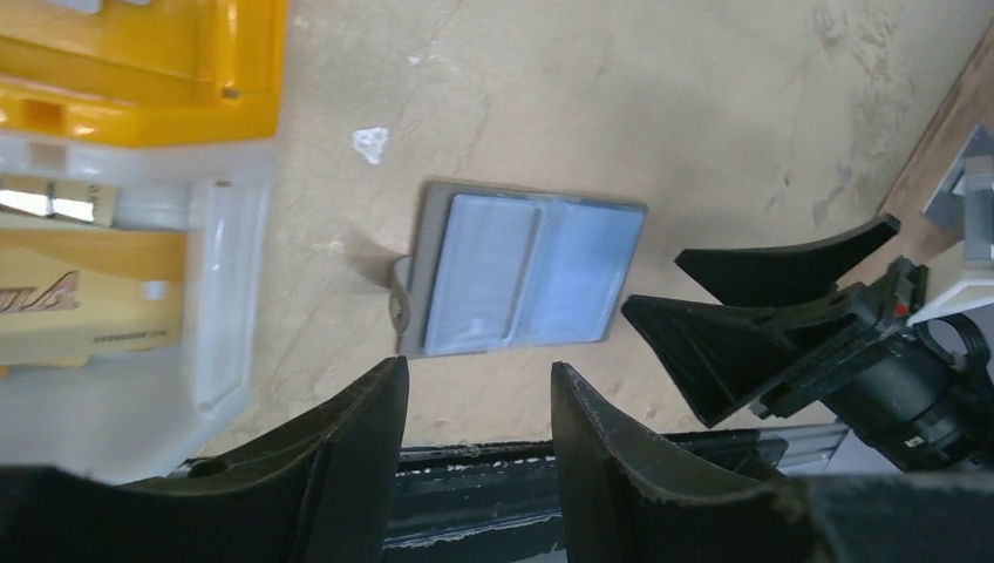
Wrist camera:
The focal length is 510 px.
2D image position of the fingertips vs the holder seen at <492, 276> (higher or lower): lower
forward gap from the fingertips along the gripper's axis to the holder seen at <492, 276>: 12 cm
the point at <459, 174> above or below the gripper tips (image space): above
